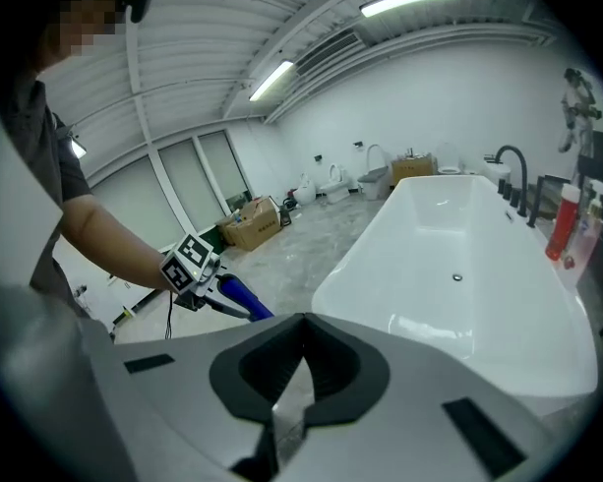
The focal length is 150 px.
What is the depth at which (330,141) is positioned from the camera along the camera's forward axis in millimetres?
3053

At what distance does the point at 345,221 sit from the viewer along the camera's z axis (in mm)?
2092

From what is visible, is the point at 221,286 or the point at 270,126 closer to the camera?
the point at 221,286

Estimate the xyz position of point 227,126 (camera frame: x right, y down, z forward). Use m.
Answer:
(-1.833, -2.836, 2.917)

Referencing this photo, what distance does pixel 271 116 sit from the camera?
10.260 ft

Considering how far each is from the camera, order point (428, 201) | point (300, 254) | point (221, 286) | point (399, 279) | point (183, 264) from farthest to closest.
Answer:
point (300, 254), point (428, 201), point (399, 279), point (221, 286), point (183, 264)

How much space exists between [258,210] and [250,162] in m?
2.014

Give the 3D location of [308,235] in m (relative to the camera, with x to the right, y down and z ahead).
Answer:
(0.099, -0.078, 2.122)

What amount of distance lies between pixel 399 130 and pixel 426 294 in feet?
9.385

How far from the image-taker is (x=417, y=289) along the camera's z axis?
2.372 feet

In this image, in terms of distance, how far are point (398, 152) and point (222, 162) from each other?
3.855m

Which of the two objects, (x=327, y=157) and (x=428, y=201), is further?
(x=327, y=157)

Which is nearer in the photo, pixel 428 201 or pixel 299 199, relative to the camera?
pixel 428 201

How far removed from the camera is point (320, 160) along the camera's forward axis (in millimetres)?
3527

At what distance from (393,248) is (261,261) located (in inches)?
62.28

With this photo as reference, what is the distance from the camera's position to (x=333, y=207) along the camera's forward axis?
9.464 ft

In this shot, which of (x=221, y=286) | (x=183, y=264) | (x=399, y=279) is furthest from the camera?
(x=399, y=279)

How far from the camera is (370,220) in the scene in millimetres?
1872

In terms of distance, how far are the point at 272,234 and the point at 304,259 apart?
1.153 meters

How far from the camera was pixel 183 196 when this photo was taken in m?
2.695

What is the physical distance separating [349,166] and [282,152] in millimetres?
2063

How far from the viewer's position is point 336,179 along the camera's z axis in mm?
3101

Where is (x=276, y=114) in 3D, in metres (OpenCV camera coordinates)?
(-0.635, -3.227, 3.088)
